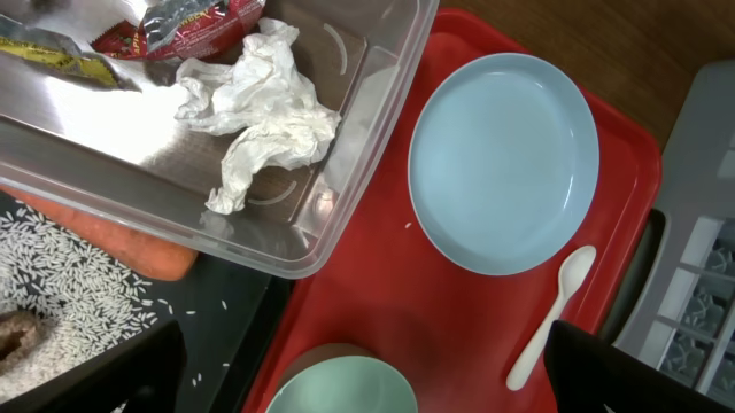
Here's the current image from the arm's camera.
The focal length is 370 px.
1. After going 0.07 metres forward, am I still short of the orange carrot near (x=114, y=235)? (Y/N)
Y
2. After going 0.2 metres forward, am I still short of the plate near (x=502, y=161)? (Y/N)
Y
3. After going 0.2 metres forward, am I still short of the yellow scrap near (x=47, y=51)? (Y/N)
N
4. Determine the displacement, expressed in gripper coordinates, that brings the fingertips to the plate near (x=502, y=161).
right by 11.9 centimetres, down by 3.6 centimetres, forward by 24.4 centimetres
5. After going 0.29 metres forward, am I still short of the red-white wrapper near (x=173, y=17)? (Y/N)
N
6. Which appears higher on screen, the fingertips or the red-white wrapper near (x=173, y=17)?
the red-white wrapper near (x=173, y=17)
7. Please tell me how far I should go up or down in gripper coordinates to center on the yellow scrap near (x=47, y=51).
up by 6.1 centimetres
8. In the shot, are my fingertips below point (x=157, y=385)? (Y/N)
N
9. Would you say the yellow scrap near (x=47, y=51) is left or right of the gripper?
left
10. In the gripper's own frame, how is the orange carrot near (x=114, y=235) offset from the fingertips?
left by 15.4 centimetres, down by 4.3 centimetres, forward by 12.4 centimetres
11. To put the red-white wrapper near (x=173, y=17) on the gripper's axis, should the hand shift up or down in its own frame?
up
